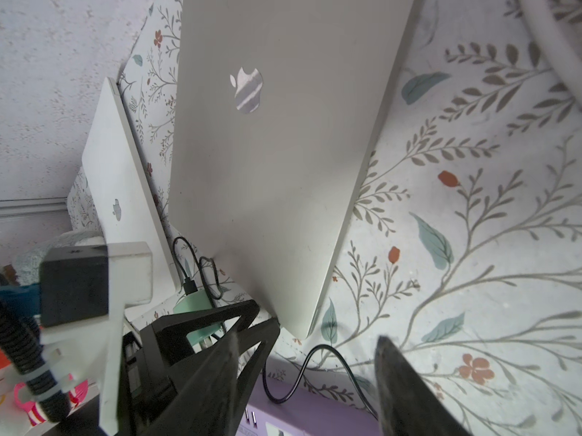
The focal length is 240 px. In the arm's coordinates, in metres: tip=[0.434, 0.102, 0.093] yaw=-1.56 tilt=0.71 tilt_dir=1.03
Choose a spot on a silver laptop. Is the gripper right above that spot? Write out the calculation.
Silver laptop: at (286, 65)
Going straight down, the gripper lands at: (380, 285)
Gap right in the image ≈ -0.064 m
Gap up in the image ≈ 0.136 m
Image right, in the arm's axes = (cos(yaw), sin(yaw)) = (cos(-1.56), sin(-1.56)) = (0.011, -1.000)
Image up, in the arm's axes = (-sin(yaw), cos(yaw)) = (1.000, 0.011)
Move = gap right · image right + gap up · image up = -0.064 · (0.011, -1.000) + 0.136 · (1.000, 0.011) = (0.135, 0.065) m
Goal = tip + move = (0.434, 0.102) + (0.135, 0.065) = (0.569, 0.167) m
Distance to move = √(0.135² + 0.065²) = 0.150 m
Lined up (within 0.02 m)? 0.150 ≥ 0.02, so no
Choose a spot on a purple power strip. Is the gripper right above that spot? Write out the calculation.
Purple power strip: at (310, 415)
Going straight down, the gripper lands at: (380, 285)
Gap right in the image ≈ -0.046 m
Gap up in the image ≈ -0.103 m
Image right, in the arm's axes = (cos(yaw), sin(yaw)) = (cos(-1.56), sin(-1.56)) = (0.011, -1.000)
Image up, in the arm's axes = (-sin(yaw), cos(yaw)) = (1.000, 0.011)
Move = gap right · image right + gap up · image up = -0.046 · (0.011, -1.000) + (-0.103) · (1.000, 0.011) = (-0.104, 0.045) m
Goal = tip + move = (0.434, 0.102) + (-0.104, 0.045) = (0.330, 0.147) m
Distance to move = √((-0.104)² + 0.045²) = 0.113 m
Lined up (within 0.02 m)? 0.113 ≥ 0.02, so no
